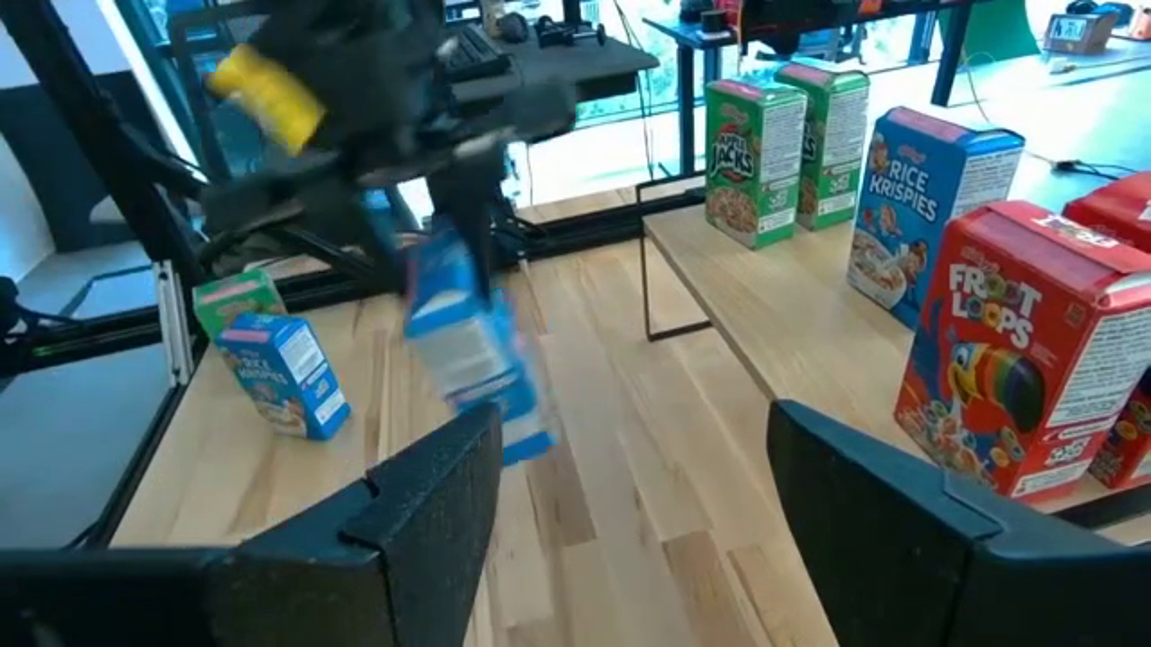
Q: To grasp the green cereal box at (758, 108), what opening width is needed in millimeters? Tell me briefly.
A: I'd put it at 76 millimetres.
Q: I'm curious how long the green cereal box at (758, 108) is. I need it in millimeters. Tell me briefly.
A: Looks like 128 millimetres.
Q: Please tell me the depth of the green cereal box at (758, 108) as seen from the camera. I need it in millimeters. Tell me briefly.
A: Around 422 millimetres.
